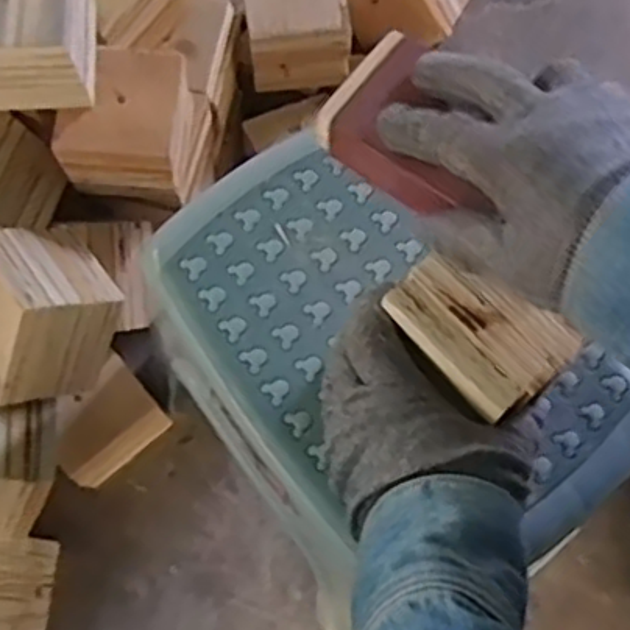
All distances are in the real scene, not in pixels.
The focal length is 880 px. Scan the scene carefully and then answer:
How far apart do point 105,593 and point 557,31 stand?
78.8 cm

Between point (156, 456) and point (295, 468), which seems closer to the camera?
point (295, 468)

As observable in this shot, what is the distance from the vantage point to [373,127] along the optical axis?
453 mm

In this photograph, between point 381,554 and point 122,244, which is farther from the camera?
point 122,244

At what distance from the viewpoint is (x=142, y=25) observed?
2.398ft

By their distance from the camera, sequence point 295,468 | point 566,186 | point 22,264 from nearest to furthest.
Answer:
point 566,186 < point 295,468 < point 22,264

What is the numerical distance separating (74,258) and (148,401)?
154 mm

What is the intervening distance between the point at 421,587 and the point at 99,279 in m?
0.397

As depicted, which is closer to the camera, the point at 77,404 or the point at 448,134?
the point at 448,134

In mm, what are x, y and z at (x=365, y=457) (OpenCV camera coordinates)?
(26, 72, 444)

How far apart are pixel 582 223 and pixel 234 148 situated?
0.559 metres

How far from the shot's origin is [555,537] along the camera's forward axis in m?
0.511

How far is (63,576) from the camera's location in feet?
2.668

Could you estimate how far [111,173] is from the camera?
0.700 m

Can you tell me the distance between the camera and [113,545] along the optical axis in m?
0.814

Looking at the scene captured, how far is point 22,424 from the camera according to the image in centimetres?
66.7

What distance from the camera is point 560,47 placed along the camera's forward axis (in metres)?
1.016

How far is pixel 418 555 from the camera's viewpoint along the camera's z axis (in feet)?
1.247

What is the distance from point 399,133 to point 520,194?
78 millimetres

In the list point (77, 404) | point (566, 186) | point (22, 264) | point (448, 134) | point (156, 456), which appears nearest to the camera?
point (566, 186)

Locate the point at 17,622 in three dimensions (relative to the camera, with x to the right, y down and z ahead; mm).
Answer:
(-236, 245, 710)

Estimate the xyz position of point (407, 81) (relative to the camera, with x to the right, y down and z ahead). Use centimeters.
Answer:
(5.0, -12.5, 46.5)

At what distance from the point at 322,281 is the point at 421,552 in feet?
0.727
